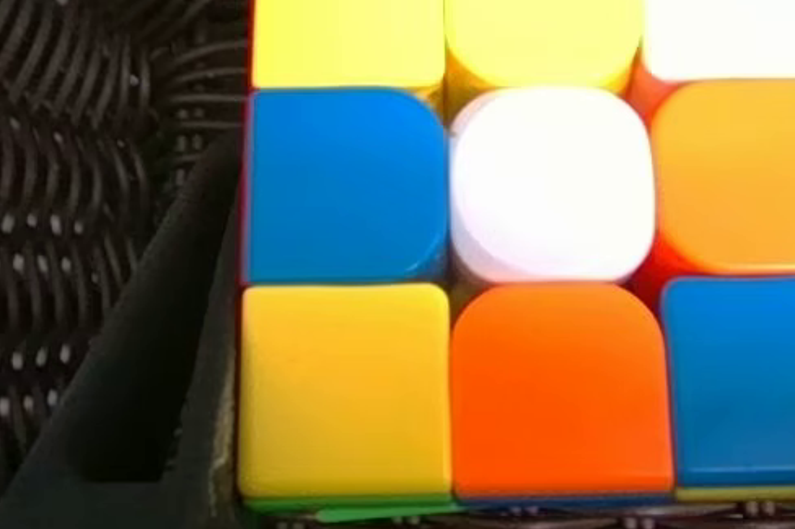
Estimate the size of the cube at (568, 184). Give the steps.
Physical size ~ 1.9 cm
Edge pixels: (450, 184), (654, 184)
Size in pixels = 654 - 450 = 204 px
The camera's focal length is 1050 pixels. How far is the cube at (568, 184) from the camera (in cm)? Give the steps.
Distance from the camera = focal length * physical size / size in pixels = 1050 * 1.9 / 204 = 9.8 cm
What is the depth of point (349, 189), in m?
0.10
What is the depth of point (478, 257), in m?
0.10
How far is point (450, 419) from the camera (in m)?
0.09
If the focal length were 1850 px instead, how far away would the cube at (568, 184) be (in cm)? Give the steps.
Distance from the camera = focal length * physical size / size in pixels = 1850 * 1.9 / 204 = 17.2 cm
